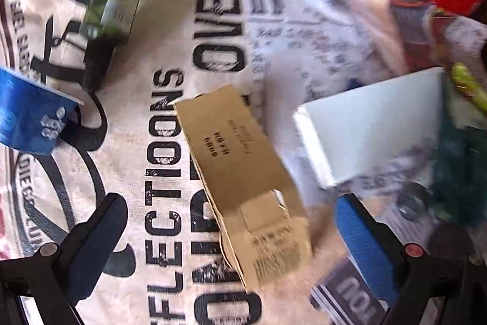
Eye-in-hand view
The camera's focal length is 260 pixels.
> If you cut out the small green bottle at column 111, row 7 and the blue cup and pasted them in a row keeping their left-to-right order, which would be leftmost, the small green bottle at column 111, row 7 or the blue cup?
the blue cup
> After turning this image a quarter turn clockwise, is the blue cup above or below the small green bottle at column 111, row 7?
above
